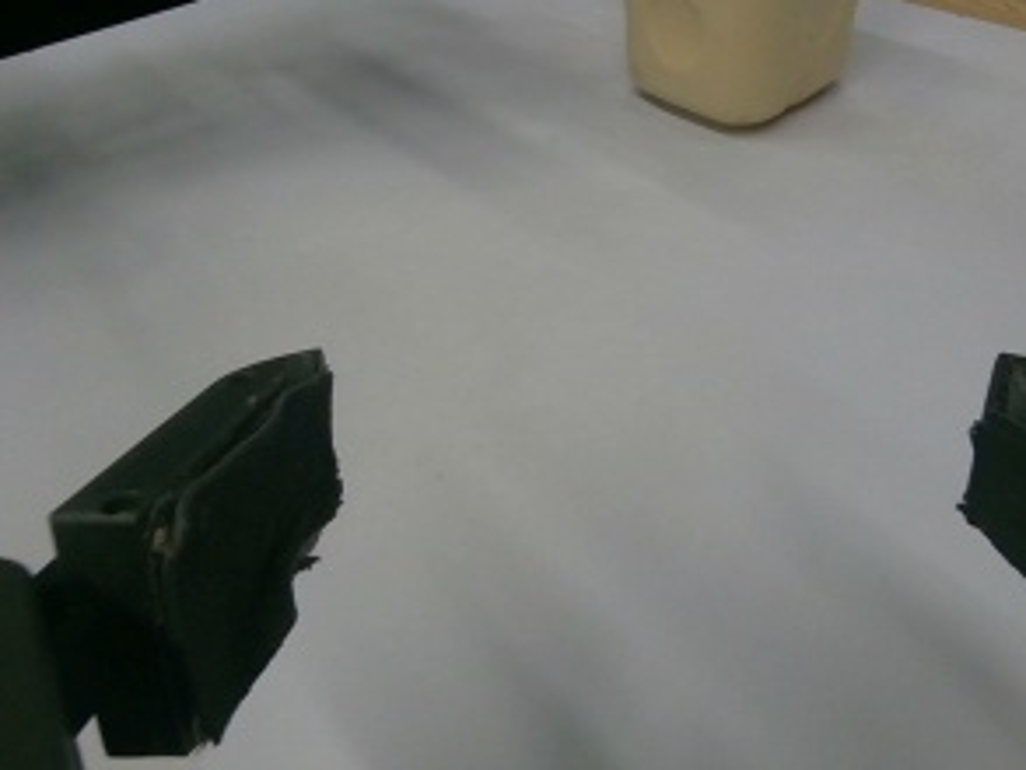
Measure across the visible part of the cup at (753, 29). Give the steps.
Physical span ≈ 9.6 cm
Edges: (628, 29), (852, 29)
Span in pixels = 852 - 628 = 224 px
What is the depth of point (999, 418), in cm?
8.6
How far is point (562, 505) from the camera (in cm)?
20.3
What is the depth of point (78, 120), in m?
0.40
